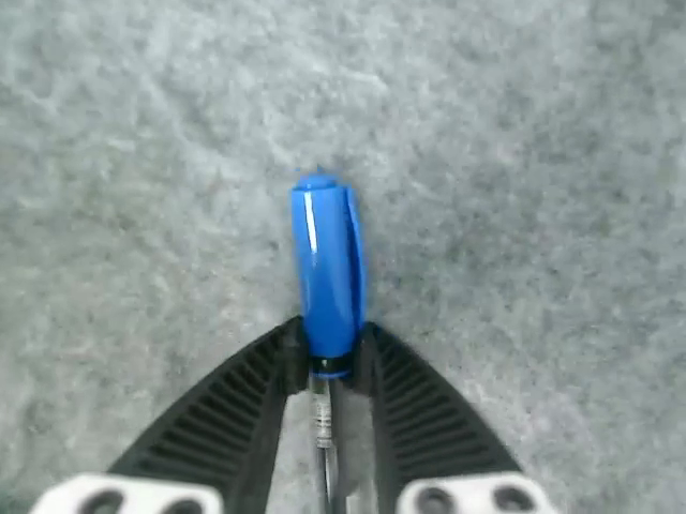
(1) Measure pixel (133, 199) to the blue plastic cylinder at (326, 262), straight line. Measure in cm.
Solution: 5.1 cm
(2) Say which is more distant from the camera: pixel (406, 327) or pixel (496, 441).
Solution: pixel (406, 327)
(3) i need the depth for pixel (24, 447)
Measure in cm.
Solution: 13.6 cm
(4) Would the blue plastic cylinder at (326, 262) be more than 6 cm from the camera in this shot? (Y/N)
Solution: Y
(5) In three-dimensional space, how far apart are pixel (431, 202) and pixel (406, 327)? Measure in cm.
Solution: 3.3 cm
